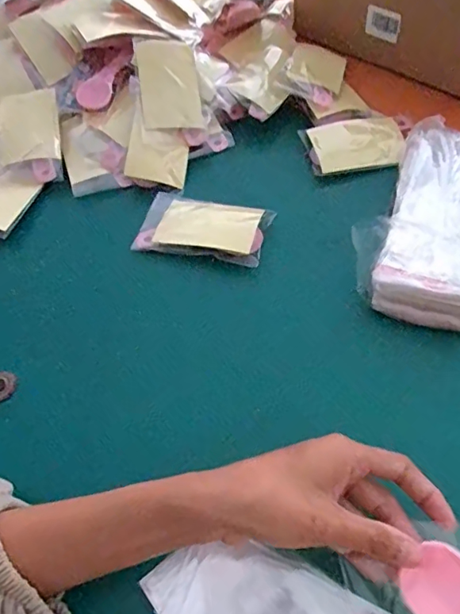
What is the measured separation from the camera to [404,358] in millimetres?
408

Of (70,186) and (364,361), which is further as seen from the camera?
(70,186)

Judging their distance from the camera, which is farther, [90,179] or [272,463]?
[90,179]

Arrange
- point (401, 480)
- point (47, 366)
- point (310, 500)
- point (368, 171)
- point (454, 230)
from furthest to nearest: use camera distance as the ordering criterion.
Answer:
point (47, 366), point (368, 171), point (454, 230), point (401, 480), point (310, 500)

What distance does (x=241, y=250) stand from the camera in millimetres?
429

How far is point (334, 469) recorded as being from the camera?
0.869 ft

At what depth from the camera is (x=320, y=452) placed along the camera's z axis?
0.269 m

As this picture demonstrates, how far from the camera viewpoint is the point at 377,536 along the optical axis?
25.0 cm

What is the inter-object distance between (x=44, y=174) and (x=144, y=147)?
4.27 inches

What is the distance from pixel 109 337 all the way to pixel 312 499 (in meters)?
0.305

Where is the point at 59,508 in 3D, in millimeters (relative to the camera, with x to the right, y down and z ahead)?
(-97, 114, 278)

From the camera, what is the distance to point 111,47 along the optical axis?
0.518 meters

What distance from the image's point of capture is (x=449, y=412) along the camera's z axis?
39.9 cm

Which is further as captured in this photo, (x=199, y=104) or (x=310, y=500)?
(x=199, y=104)

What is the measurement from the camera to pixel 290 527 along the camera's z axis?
0.248 m

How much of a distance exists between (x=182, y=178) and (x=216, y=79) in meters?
0.118

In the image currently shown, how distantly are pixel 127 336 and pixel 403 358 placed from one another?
261 mm

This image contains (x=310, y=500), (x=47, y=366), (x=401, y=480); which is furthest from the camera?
(x=47, y=366)

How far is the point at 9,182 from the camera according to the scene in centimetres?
49.5

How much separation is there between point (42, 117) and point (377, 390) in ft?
1.404

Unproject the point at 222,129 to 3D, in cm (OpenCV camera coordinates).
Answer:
(-0.8, -18.9, 52.4)

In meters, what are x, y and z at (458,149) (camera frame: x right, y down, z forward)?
(0.203, -0.140, 0.437)

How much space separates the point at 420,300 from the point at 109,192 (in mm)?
314
